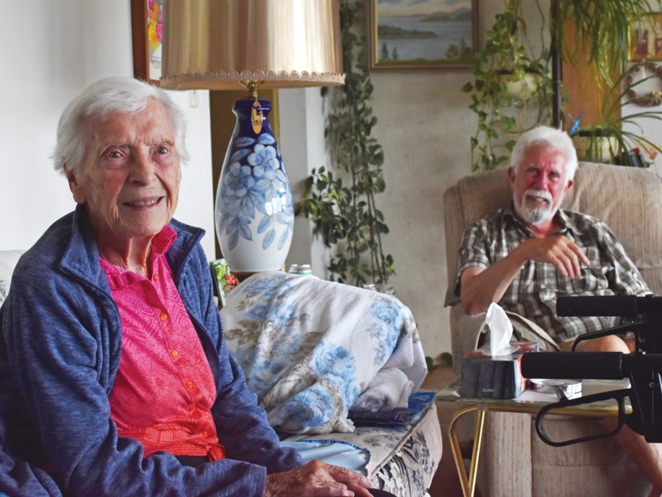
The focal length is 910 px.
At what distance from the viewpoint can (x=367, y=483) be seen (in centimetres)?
146

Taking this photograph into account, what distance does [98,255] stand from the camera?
4.61ft

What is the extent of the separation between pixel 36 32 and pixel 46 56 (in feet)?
0.22

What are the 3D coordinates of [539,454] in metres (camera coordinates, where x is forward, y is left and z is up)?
(2.46, -0.56, -0.56)

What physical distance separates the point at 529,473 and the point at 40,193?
146 centimetres

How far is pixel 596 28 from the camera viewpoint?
144 inches

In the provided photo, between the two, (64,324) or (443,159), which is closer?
(64,324)

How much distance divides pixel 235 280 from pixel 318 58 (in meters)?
0.66

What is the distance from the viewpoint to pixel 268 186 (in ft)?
8.01

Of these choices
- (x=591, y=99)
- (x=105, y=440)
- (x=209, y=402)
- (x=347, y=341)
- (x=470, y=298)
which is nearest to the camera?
(x=105, y=440)

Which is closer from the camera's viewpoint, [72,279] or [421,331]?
[72,279]

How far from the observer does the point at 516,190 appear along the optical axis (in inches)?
118

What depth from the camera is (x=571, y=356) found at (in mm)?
1119

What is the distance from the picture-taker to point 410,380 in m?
2.09

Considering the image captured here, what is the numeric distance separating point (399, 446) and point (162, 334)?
2.06ft

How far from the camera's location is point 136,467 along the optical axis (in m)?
1.30

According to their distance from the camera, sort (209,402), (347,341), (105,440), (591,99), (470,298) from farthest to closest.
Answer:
(591,99), (470,298), (347,341), (209,402), (105,440)

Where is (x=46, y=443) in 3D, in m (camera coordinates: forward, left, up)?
(1.26, 0.39, -0.27)

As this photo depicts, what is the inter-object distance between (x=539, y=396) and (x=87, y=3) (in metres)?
1.43

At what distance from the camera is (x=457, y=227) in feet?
10.2

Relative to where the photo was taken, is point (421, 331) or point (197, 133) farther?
point (421, 331)

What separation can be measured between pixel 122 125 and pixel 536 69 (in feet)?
9.42

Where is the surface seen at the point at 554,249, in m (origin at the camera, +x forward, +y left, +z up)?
(2.48, -0.61, 0.00)
